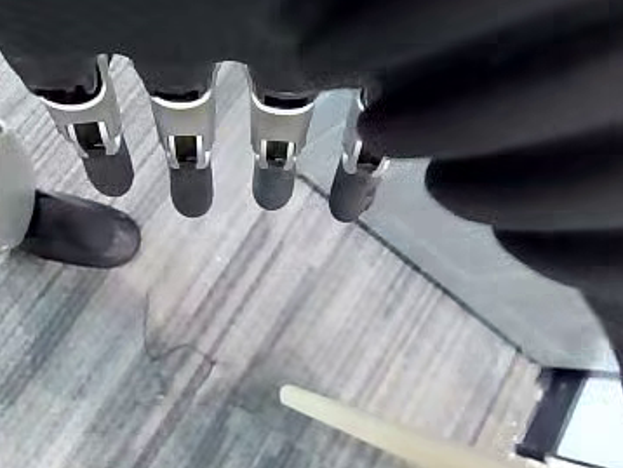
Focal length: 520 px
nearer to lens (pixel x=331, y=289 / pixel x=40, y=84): Pixel x=40, y=84.
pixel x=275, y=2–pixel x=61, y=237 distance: 505 mm.
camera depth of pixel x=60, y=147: 552 mm.
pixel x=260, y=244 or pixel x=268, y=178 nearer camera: Pixel x=268, y=178.
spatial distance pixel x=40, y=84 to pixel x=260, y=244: 519 mm.
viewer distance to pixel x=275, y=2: 67 mm.
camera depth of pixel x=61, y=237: 510 mm.
